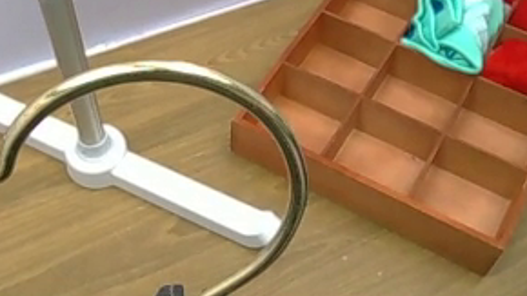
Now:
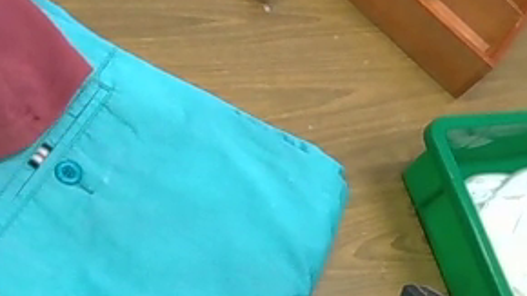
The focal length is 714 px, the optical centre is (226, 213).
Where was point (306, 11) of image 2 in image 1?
[310, 242]
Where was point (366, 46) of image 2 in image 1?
[377, 255]
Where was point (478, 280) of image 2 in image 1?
out of view
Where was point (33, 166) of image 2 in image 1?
out of view
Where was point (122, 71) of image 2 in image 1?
out of view
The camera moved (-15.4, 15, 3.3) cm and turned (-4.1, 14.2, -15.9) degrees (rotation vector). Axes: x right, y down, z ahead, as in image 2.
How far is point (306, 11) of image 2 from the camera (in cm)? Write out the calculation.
Same point in image 1: (310, 242)
Lens distortion: small
Without the rotation = (310, 242) rotated by (4.1, -14.2, 15.9) degrees = (130, 189)
Parallax in y = 189 - 11 = 178 px
Pixels from centre = 189 - 213 = -24 px
Depth = (focal length × move down - pixels from centre × move ahead) / parallax = (714 × 15 - (-24) × 3.3) / 178 = (10710 - (-79.2)) / 178 = 10789.2 / 178 = 60.6 cm
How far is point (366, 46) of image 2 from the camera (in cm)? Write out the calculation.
Same point in image 1: (377, 255)
Lens distortion: small
Without the rotation = (377, 255) rotated by (4.1, -14.2, 15.9) degrees = (190, 219)
Parallax in x = 190 - 366 = -176 px
Pixels from centre = 190 - 226 = -36 px
Depth = (focal length × move right - pixels from centre × move ahead) / parallax = (714 × (-15.4) - (-36) × 3.3) / (-176) = (-10995.6 - (-118.8)) / (-176) = -10876.8 / (-176) = 61.8 cm
